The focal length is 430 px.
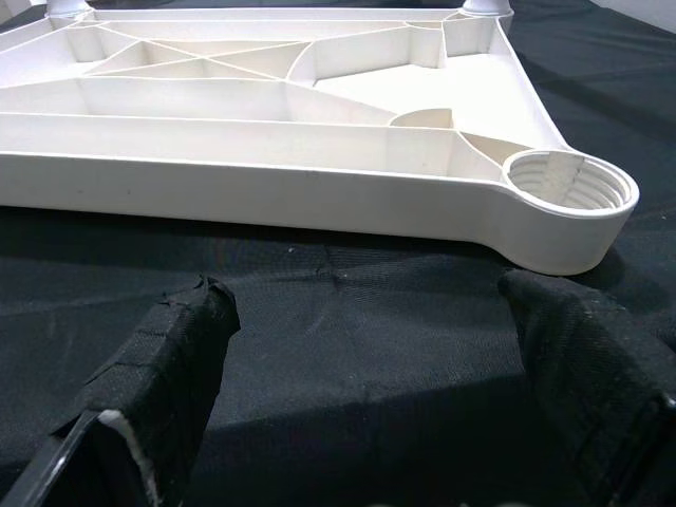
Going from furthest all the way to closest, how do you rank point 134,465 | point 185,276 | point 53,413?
point 185,276, point 53,413, point 134,465

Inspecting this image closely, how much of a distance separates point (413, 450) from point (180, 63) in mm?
353

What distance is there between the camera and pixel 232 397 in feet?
0.511

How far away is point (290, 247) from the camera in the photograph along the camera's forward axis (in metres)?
0.218

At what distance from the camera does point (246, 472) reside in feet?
0.478

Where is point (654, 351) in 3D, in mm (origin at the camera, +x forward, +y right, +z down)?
(66, 47, 14)

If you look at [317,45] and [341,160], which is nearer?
[341,160]

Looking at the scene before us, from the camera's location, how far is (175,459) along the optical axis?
71 mm

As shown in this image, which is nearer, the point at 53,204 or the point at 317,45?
the point at 53,204

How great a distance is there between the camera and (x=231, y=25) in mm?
469

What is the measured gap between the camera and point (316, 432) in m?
0.149

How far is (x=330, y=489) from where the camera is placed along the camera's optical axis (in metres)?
0.150

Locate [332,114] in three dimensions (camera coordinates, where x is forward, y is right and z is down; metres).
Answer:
(0.299, -0.008, -0.096)

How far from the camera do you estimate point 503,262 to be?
20.7 cm

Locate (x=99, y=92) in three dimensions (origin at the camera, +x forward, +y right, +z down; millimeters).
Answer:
(348, -196, -130)

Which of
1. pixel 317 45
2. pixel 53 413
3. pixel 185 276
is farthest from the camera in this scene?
pixel 317 45

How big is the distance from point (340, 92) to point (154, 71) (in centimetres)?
15.7

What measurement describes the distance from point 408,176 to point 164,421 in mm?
159

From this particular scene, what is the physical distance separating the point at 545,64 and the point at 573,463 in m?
0.450

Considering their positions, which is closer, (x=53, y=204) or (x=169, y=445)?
(x=169, y=445)

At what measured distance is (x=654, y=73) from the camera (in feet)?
1.313

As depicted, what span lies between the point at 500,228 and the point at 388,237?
54 mm

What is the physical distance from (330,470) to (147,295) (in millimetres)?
111
